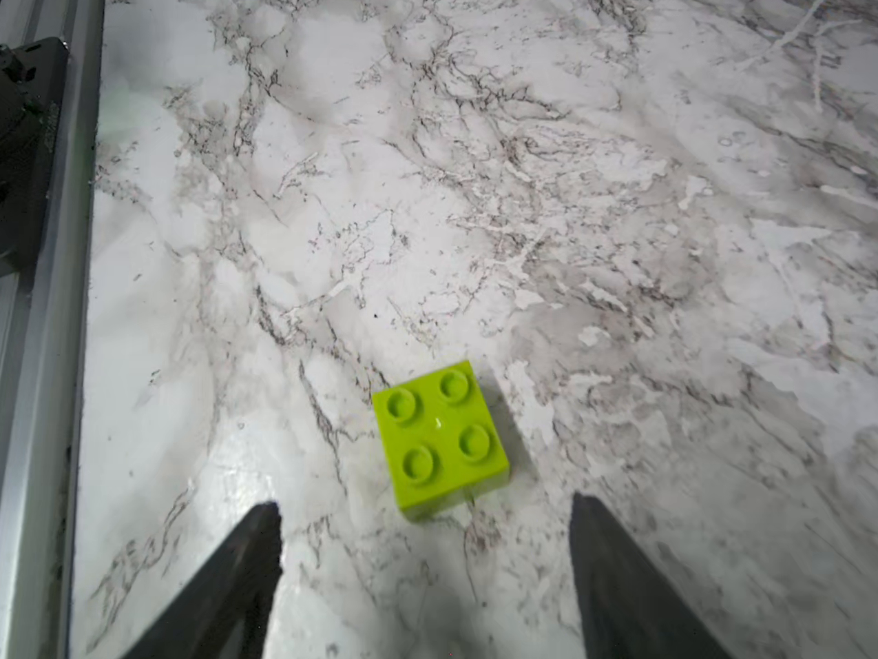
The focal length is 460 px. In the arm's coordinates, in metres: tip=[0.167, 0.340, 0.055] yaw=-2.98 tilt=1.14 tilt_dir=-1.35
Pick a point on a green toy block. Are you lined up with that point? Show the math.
Green toy block: at (444, 449)
Where the gripper would land if lowered straight down: (443, 568)
Offset right in the picture ~ 0.002 m
Offset up in the picture ~ 0.025 m
Picture right, in the arm's axes = (cos(yaw), sin(yaw)) = (cos(-2.98), sin(-2.98)) = (-0.987, -0.161)
Picture up, in the arm's axes = (-sin(yaw), cos(yaw)) = (0.161, -0.987)
Move = offset right * picture right + offset up * picture up = 0.002 * (-0.987, -0.161) + 0.025 * (0.161, -0.987) = (0.002, -0.025) m
New position = tip + move = (0.167, 0.340) + (0.002, -0.025) = (0.169, 0.315) m
Distance to move = sqrt(0.002**2 + (-0.025)**2) = 0.025 m
Lined up (within 0.02 m)? 0.025 >= 0.02, so no
